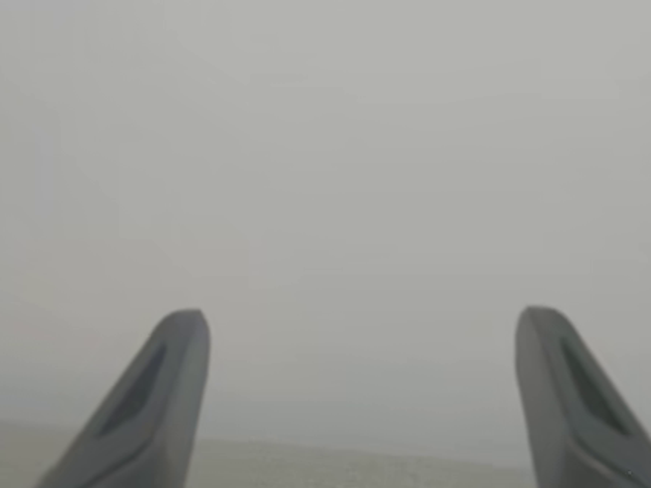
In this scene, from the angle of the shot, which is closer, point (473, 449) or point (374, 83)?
point (374, 83)

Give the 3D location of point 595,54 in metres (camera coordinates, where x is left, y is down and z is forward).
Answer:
(-0.183, -0.128, 0.500)

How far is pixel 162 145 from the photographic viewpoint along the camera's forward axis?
0.552 metres

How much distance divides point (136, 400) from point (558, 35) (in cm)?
46.8

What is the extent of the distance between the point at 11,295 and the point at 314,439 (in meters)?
0.272

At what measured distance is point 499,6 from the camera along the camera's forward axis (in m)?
0.494

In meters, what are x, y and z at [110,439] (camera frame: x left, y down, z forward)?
(0.025, 0.023, 0.089)

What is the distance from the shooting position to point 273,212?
0.564 meters

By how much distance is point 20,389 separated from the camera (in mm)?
641

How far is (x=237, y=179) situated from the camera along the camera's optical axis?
0.556 meters

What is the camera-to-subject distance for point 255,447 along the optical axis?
0.458 m

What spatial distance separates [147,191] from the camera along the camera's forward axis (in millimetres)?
567

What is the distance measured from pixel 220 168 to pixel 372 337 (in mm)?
177

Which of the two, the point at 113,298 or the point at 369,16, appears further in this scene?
the point at 113,298

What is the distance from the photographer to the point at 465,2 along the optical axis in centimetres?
49.5

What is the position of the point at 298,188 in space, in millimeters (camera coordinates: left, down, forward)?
(21, -41, 555)

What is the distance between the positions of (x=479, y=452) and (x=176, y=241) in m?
0.298

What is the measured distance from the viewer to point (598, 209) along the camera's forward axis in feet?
1.772

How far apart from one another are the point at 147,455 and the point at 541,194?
487 mm

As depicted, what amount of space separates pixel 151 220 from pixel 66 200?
0.220ft
